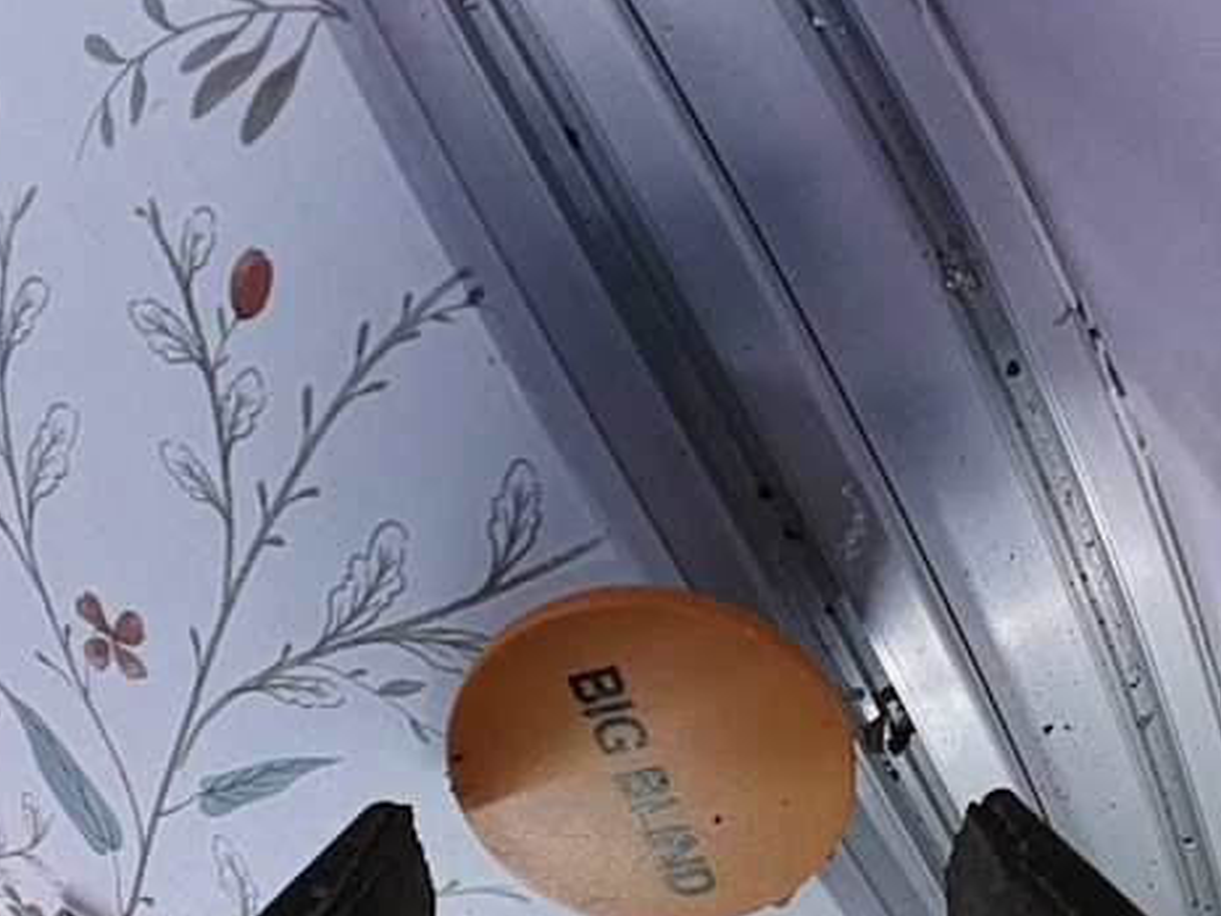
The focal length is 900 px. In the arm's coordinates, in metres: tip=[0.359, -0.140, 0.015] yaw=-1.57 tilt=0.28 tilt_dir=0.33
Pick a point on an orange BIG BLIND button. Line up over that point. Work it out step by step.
Orange BIG BLIND button: pixel (648, 746)
Going straight down, the gripper lands at: (689, 846)
Gap right in the picture: about -0.004 m
Gap up in the picture: about 0.015 m
Picture right, in the arm's axes = (cos(yaw), sin(yaw)) = (cos(-1.57), sin(-1.57)) = (0.001, -1.000)
Picture up, in the arm's axes = (-sin(yaw), cos(yaw)) = (1.000, 0.001)
Move = gap right * picture right + gap up * picture up = -0.004 * (0.001, -1.000) + 0.015 * (1.000, 0.001) = (0.015, 0.004) m
New position = tip + move = (0.359, -0.140) + (0.015, 0.004) = (0.374, -0.136) m
Distance to move = sqrt(0.015^2 + 0.004^2) = 0.016 m
Lined up before moving (within 0.02 m)? 0.016 < 0.02, so yes
